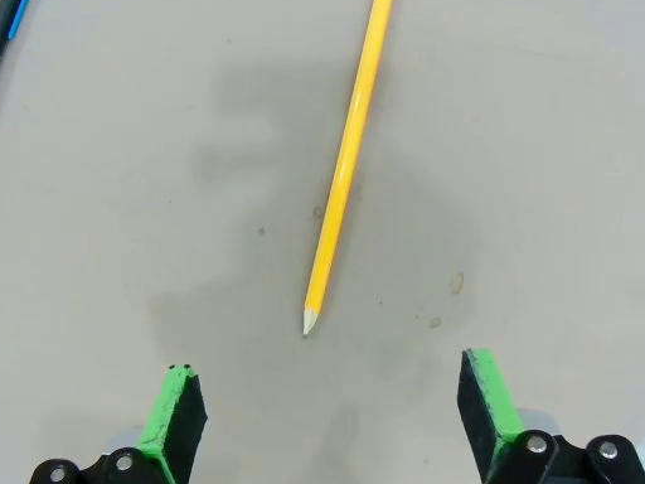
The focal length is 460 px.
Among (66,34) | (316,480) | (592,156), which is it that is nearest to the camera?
(66,34)

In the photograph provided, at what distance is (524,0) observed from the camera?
185 millimetres

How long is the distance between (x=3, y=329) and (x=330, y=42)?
21.6cm

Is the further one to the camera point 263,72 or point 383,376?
point 383,376

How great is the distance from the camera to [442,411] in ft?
0.774

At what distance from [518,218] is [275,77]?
133mm

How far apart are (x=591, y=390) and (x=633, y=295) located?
66mm

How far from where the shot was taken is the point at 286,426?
22.7 centimetres

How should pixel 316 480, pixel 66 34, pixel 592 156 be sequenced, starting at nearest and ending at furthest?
pixel 66 34
pixel 592 156
pixel 316 480

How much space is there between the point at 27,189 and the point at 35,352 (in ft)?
0.280

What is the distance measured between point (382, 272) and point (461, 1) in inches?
5.23

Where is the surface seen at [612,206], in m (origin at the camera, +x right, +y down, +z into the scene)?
(0.160, -0.022, 0.217)

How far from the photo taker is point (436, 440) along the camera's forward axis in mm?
241

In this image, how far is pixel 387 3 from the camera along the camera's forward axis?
0.177m

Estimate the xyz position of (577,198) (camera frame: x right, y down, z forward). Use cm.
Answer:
(13.3, -2.4, 21.3)

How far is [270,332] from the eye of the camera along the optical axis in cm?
21.3

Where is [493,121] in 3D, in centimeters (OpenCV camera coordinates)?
(7.9, -5.7, 19.9)

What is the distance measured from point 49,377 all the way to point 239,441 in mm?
110

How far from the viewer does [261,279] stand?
8.11 inches

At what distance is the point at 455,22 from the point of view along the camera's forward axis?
0.186 m

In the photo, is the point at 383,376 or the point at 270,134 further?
the point at 383,376

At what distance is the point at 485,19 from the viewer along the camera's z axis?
0.186 meters

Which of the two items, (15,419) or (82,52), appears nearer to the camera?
(82,52)
